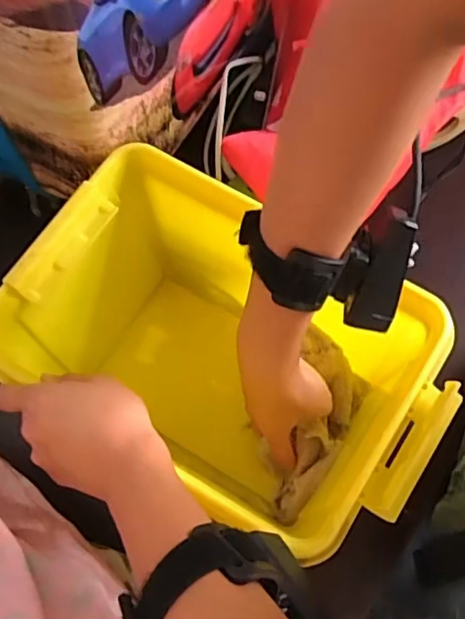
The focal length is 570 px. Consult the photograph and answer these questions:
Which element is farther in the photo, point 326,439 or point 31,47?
point 326,439

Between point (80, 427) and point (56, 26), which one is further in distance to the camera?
point (56, 26)

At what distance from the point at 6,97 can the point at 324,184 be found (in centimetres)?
24.7

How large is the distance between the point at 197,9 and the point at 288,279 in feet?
0.834

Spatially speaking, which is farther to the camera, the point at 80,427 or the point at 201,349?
the point at 201,349

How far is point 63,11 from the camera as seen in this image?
1.133 ft

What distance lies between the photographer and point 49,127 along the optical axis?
1.361ft

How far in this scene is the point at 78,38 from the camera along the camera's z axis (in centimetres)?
35.5

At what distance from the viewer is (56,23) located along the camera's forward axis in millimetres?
345

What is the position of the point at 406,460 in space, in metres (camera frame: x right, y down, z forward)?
(0.108, 0.094, 0.344)

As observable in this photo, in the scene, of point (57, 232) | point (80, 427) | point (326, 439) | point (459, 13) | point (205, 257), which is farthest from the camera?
point (205, 257)

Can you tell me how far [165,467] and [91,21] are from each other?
0.856ft

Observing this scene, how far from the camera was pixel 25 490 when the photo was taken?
389mm

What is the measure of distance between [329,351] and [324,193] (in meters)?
0.207

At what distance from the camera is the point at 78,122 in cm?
40.4

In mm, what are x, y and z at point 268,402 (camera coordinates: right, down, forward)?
(25, 65, 394)

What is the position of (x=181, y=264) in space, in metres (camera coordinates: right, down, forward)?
(-0.048, -0.041, 0.549)

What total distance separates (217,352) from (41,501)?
0.710ft

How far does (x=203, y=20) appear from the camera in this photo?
0.467m

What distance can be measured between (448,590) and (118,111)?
17.16 inches

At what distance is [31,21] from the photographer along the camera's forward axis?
340 mm

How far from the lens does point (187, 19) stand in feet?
1.456

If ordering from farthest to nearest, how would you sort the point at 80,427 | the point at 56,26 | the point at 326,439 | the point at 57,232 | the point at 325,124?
1. the point at 326,439
2. the point at 57,232
3. the point at 56,26
4. the point at 80,427
5. the point at 325,124
